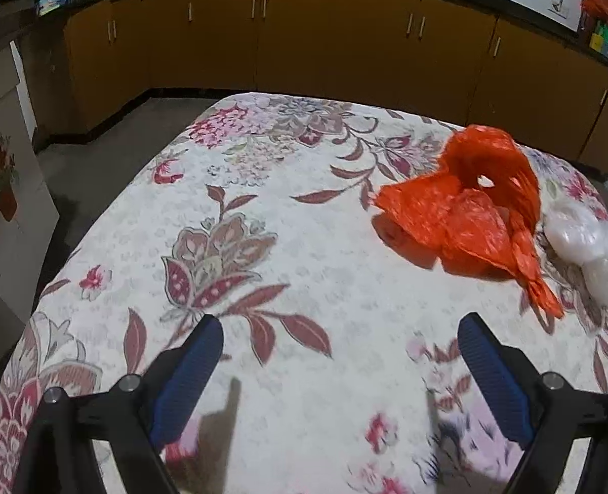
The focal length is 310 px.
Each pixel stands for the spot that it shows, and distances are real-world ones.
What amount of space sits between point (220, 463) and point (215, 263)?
0.12 meters

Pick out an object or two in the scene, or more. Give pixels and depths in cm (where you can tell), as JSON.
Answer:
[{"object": "floral tablecloth", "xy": [293, 270], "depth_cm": 19.3}, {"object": "crumpled orange plastic bag", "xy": [476, 214], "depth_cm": 19.4}, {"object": "clear plastic bag", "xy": [587, 244]}]

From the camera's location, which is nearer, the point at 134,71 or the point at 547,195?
the point at 547,195

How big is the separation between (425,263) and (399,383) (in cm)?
8.8

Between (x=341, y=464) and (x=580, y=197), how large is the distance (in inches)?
15.39

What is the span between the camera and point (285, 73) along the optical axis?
4.627 feet

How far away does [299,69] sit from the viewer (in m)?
1.38

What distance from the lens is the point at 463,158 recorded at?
0.695 feet

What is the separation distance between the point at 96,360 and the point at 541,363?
266 mm

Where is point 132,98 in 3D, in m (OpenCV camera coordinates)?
(-1.042, -0.848, 1.480)

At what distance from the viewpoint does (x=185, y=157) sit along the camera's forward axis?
0.28 metres

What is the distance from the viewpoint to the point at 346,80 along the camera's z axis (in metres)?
1.38

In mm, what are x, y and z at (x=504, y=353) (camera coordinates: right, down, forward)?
(61, 34, 78)

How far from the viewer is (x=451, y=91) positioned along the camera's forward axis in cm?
127.3

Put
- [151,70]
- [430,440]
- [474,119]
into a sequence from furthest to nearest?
1. [151,70]
2. [474,119]
3. [430,440]

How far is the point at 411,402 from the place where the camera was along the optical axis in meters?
0.14

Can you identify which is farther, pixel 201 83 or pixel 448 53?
pixel 201 83

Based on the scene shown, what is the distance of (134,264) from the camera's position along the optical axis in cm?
18.9
